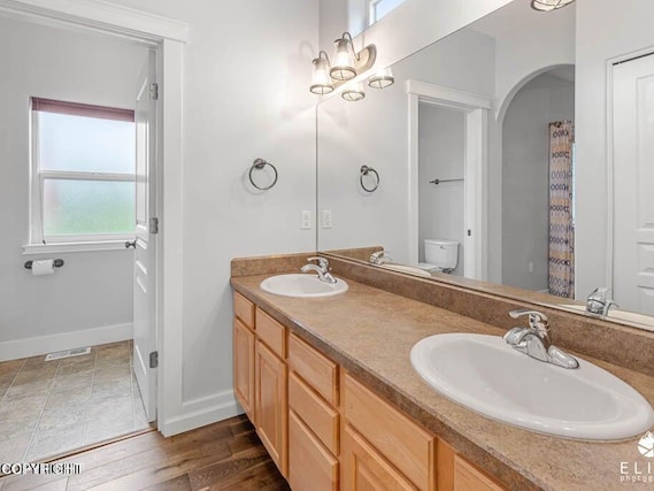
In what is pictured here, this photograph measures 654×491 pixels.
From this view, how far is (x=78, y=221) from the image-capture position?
2.99m

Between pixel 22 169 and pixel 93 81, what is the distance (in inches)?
36.1

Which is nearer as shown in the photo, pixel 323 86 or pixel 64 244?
pixel 323 86

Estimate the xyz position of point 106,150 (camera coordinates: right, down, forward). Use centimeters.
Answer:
(-195, -84, 307)

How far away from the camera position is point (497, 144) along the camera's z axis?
1.26 metres

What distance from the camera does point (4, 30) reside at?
2566 millimetres

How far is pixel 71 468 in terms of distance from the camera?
61.5 inches

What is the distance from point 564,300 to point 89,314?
3370mm

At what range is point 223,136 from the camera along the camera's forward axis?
1.92 meters

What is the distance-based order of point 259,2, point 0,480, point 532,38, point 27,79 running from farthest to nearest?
1. point 27,79
2. point 259,2
3. point 0,480
4. point 532,38

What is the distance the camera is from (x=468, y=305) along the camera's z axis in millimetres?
1275

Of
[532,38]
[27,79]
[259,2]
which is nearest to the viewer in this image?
[532,38]

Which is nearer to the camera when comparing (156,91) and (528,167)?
(528,167)

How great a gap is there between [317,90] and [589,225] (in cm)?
165

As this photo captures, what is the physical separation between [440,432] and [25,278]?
10.8 feet

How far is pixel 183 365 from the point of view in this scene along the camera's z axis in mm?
1871

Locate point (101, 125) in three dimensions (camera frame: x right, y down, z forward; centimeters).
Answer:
(-197, -104, 303)

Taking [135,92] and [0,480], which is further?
[135,92]

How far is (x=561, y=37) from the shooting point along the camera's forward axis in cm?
104

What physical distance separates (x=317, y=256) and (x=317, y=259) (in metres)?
0.12

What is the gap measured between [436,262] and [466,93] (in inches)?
26.5

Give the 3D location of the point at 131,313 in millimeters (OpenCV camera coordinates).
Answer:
(-1781, 618, 3160)

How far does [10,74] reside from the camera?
2.59 meters
